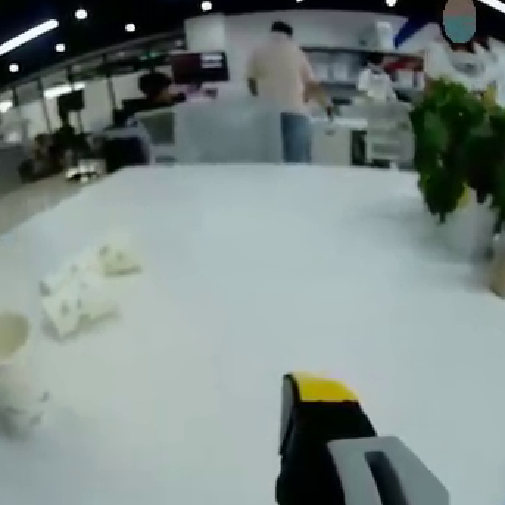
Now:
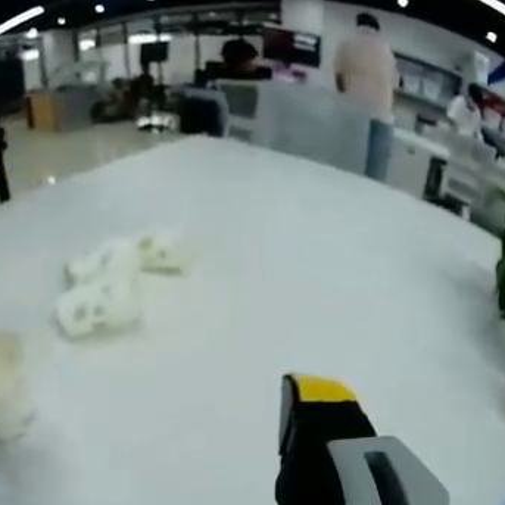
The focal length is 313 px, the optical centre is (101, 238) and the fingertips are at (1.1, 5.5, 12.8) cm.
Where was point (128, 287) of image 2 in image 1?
[100, 283]
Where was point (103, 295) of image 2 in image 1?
[82, 290]
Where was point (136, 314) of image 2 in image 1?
[111, 305]
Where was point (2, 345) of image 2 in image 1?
[11, 324]
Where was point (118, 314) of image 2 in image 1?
[97, 305]
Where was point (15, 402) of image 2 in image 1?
[28, 379]
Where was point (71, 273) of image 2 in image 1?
[46, 286]
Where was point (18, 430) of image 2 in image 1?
[31, 405]
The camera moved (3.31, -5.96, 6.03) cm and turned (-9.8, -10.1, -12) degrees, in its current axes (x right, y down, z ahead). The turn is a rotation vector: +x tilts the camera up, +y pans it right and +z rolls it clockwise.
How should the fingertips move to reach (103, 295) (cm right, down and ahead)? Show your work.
Same point in image 1: (82, 290)
Lens distortion: small
Without the rotation = (82, 290) rotated by (9.8, 10.1, 12) degrees = (132, 237)
Disparity in y = 237 − 295 = -58 px
Pixels from centre = 237 − 238 = -1 px
Depth = (focal length × move down − pixels from centre × move ahead) ÷ disparity = (313 × (-5.96) − (-1) × 6.03) ÷ (-58) = (-1865.48 − (-6.03)) ÷ (-58) = -1859.45 ÷ (-58) = 32.1 cm
Right of the camera = (x − centre x) × depth ÷ focal length = (103 − 101) × 32.1 ÷ 313 = 0.2 cm
Down from the camera = (y − centre y) × depth ÷ focal length = (295 − 238) × 32.1 ÷ 313 = 5.8 cm
Offset = (right, down, depth) − fingertips = (0.2, 5.8, 32.1) − (1.1, 5.5, 12.8) = (-0.9, 0.3, 19.3) cm
If I closed now, would that point be between the fingertips? no
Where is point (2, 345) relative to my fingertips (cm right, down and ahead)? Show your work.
Same point in image 1: (11, 324)
Lens distortion: noticeable, but triangulation still works here
Without the rotation = (11, 324) rotated by (9.8, 10.1, 12) degrees = (60, 253)
Disparity in y = 253 − 345 = -92 px
Pixels from centre = 253 − 238 = 15 px
Depth = (focal length × move down − pixels from centre × move ahead) ÷ disparity = (313 × (-5.96) − 15 × 6.03) ÷ (-92) = (-1865.48 − 90.45) ÷ (-92) = -1955.93 ÷ (-92) = 21.3 cm
Right of the camera ≈ -7.3 cm
Down from the camera ≈ 7.9 cm
Offset = (right, down, depth) − fingertips = (-7.3, 7.9, 21.3) − (1.1, 5.5, 12.8) = (-8.4, 2.4, 8.5) cm
If I closed now, would that point be between the fingertips? no
